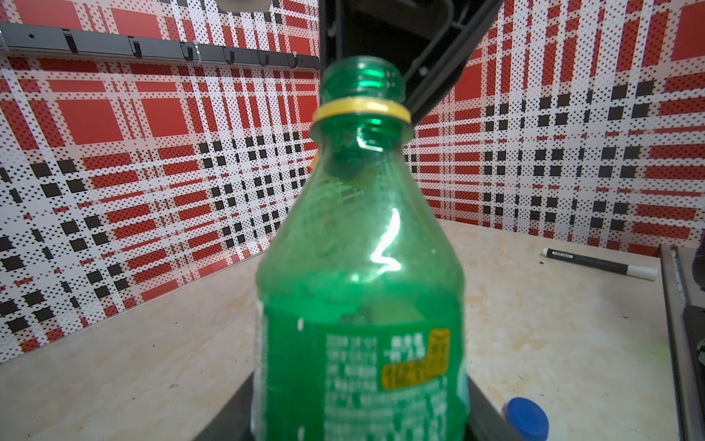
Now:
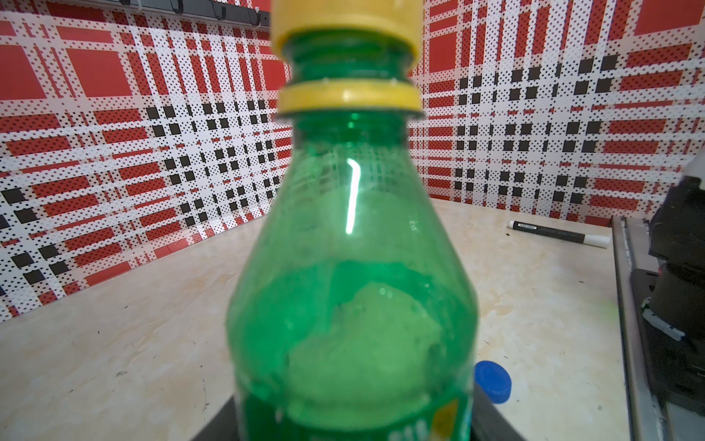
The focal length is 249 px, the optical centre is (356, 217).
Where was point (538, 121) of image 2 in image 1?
[570, 147]
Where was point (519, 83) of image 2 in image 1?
[548, 109]
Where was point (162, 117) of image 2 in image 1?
[211, 150]
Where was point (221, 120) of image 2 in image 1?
[261, 151]
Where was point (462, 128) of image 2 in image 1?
[489, 153]
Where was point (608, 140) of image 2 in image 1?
[649, 165]
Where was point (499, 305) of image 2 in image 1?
[534, 338]
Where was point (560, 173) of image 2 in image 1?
[597, 198]
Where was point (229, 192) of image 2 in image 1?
[265, 216]
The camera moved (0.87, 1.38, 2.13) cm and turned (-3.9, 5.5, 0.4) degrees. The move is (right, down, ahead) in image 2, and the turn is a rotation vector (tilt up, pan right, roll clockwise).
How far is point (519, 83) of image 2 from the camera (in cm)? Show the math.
Match in image 1: (548, 109)
Lens distortion: small, but non-square pixels can throw off triangulation
Estimated depth ≈ 53.2 cm
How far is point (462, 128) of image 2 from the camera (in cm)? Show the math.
Match in image 1: (489, 153)
Lens distortion: small
Corrected for the turn = (489, 153) rotated by (3.9, -5.5, -0.4) degrees = (461, 137)
Disparity in y = 137 − 128 = 9 px, too small to triangulate
Estimated depth ≈ 63.8 cm
